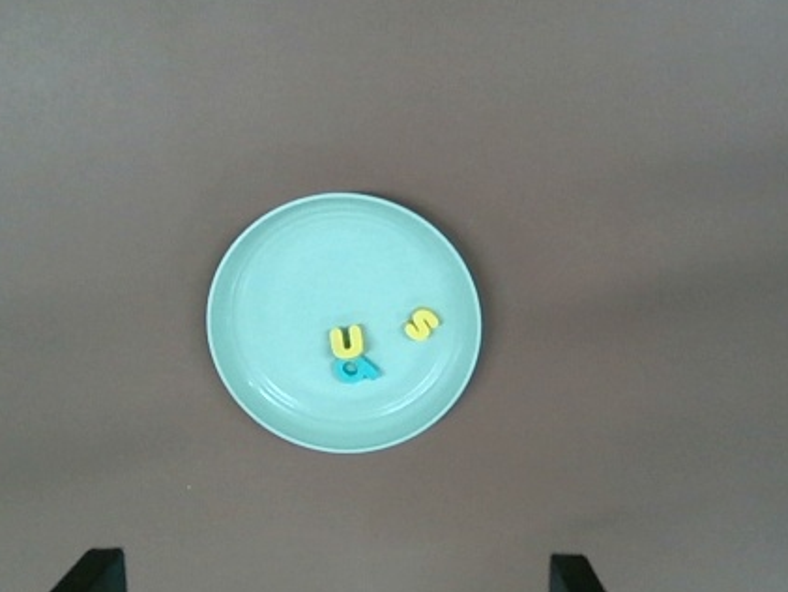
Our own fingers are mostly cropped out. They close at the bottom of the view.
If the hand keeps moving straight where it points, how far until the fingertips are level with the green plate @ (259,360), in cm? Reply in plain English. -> The forward distance from the fingertips along the gripper's pointing direction to the green plate @ (259,360) is 38.6 centimetres.
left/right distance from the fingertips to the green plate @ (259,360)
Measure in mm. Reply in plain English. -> Measured sideways from the fingers, the position of the green plate @ (259,360) is 86 millimetres to the left.
